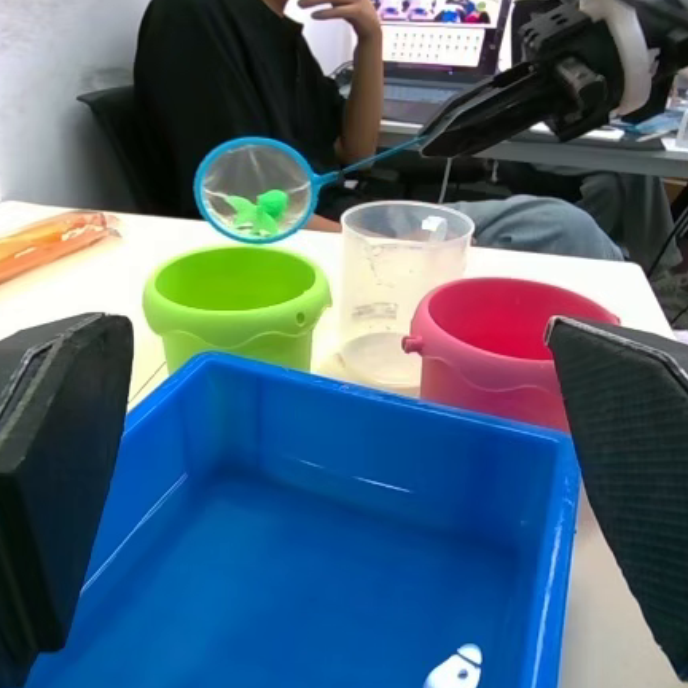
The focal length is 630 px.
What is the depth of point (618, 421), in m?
0.08
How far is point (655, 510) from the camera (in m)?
0.07
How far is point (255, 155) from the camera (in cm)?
41.6
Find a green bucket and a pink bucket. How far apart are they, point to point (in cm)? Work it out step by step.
Green bucket: at (241, 316), depth ≈ 35.1 cm
Pink bucket: at (472, 351), depth ≈ 31.6 cm
Offset in the image plane ≈ 12.2 cm
Depth offset = 35.1 − 31.6 = 3.5 cm
Total distance = √(offset in the image plane² + depth offset²) = √(12.2² + 3.5²) = 12.7 cm
